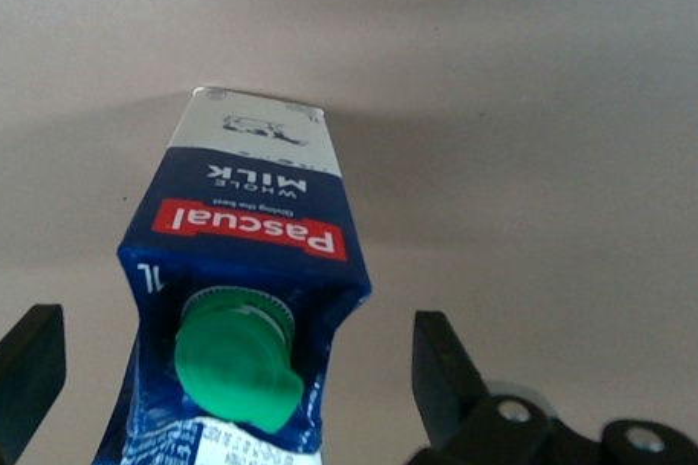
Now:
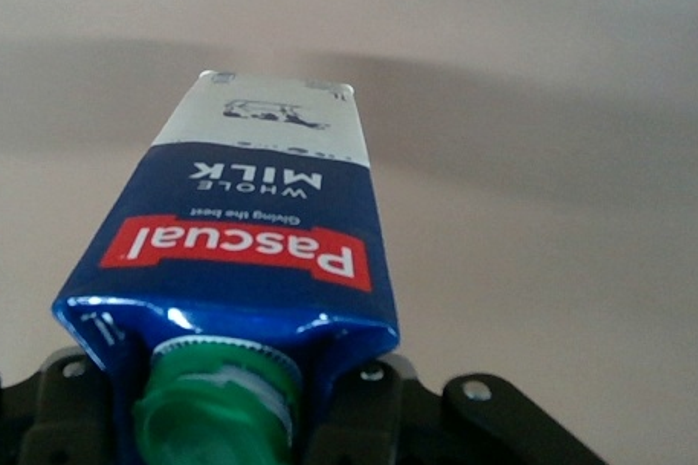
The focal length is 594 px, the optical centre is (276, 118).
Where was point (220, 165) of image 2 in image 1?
moved
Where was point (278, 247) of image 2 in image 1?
moved
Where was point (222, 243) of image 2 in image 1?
moved
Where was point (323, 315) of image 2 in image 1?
moved
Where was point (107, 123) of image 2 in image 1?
hidden
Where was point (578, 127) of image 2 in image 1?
out of view
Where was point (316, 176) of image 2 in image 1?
moved
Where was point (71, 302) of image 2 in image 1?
on the gripper
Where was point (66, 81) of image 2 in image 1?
hidden
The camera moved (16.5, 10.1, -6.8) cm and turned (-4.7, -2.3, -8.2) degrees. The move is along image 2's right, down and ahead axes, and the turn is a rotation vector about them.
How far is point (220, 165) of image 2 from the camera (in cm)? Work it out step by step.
Match in image 1: it moved, so can't triangulate
Depth by eye ~ 16.2 cm
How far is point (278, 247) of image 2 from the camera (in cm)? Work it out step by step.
Match in image 1: it moved, so can't triangulate
Depth by eye ~ 12.5 cm
